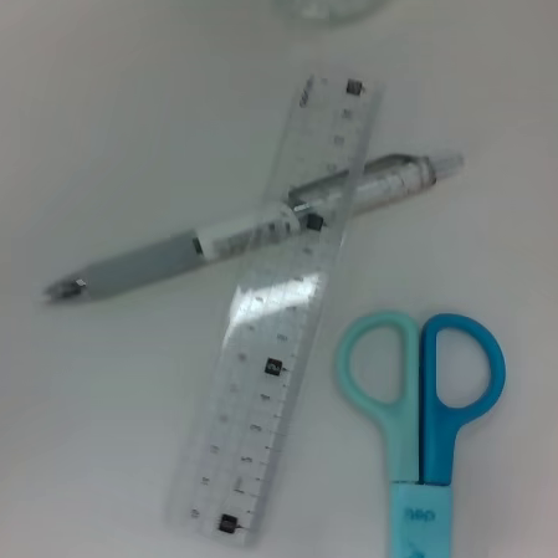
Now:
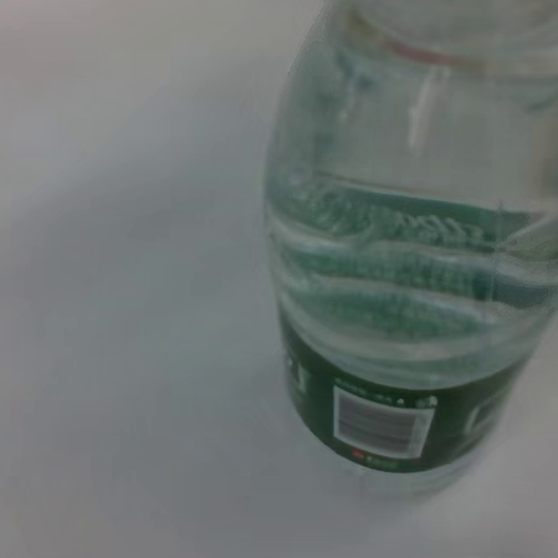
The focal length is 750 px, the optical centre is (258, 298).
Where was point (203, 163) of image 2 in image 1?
out of view
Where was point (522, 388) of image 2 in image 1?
out of view
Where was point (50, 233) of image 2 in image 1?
out of view
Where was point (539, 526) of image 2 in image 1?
[413, 54]
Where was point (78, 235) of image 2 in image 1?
out of view
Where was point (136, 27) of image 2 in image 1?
out of view
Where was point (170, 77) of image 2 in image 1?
out of view
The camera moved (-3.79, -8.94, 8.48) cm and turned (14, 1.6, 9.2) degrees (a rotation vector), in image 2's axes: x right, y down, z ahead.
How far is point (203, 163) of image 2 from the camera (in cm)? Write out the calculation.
In image 1: out of view, so can't triangulate
Estimated depth ≈ 28.3 cm
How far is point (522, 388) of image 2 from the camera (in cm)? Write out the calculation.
In image 1: out of view, so can't triangulate
Estimated depth ≈ 22.8 cm
